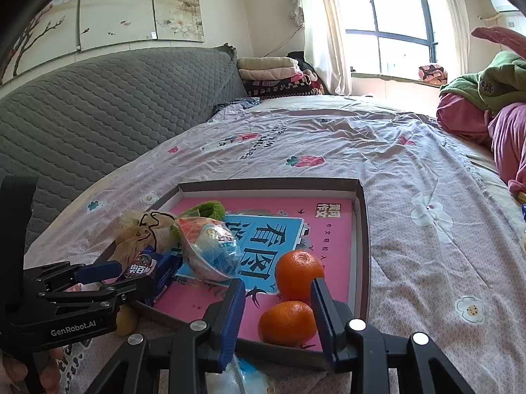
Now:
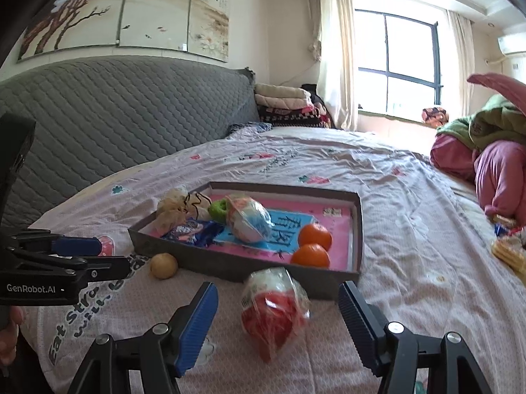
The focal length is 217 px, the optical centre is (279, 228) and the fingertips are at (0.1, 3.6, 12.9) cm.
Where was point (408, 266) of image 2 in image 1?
[431, 295]
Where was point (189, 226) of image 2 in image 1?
[143, 263]
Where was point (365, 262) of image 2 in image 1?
[372, 298]
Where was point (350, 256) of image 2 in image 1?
[352, 289]
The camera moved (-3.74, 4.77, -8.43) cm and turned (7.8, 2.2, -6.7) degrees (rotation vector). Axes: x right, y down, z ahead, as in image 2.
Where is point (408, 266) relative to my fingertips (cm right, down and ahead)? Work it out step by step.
Match in image 1: (431, 295)
Lens distortion: too large to triangulate
Estimated depth ≈ 23.1 cm
Right of the camera ≈ 15.9 cm
Down from the camera ≈ 4.7 cm
Offset = (right, down, depth) − fingertips = (15.9, 4.7, 23.1) − (0.1, 3.6, 12.9) = (15.8, 1.1, 10.2) cm
Between the fingers? no
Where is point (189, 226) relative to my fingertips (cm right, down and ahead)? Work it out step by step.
Match in image 1: (143, 263)
Lens distortion: too large to triangulate
Estimated depth ≈ 26.6 cm
Right of the camera ≈ -11.8 cm
Down from the camera ≈ -0.3 cm
Offset = (right, down, depth) − fingertips = (-11.8, -0.3, 26.6) − (0.1, 3.6, 12.9) = (-11.9, -3.9, 13.7) cm
Between the fingers? no
